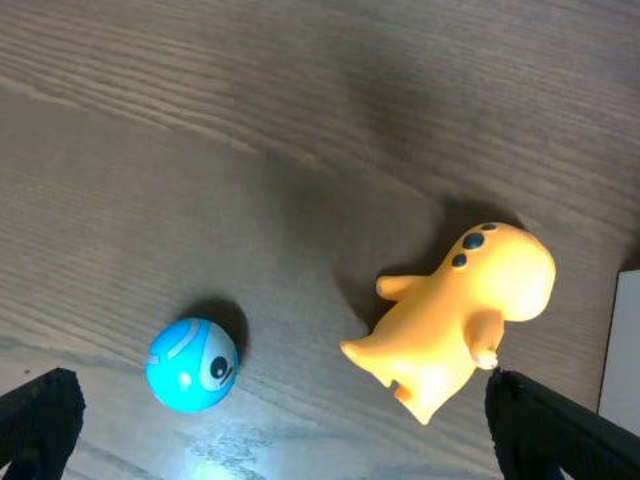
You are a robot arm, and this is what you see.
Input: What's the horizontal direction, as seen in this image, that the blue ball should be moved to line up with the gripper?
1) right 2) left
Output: 1)
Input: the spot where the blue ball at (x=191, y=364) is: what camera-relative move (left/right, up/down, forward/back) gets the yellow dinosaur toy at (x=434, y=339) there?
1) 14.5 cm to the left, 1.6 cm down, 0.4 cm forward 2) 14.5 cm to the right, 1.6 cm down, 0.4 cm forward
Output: 1)
